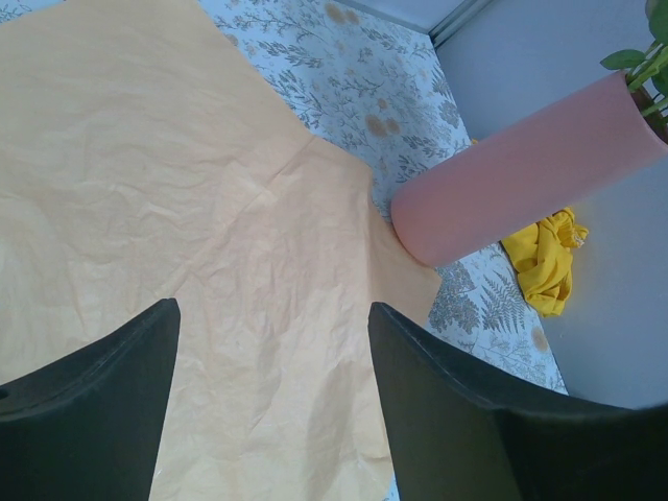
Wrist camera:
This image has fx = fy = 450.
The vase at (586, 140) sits 41 centimetres from the camera.
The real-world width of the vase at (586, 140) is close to 10 centimetres.
